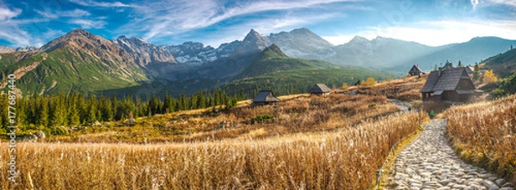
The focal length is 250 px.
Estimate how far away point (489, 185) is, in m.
5.50
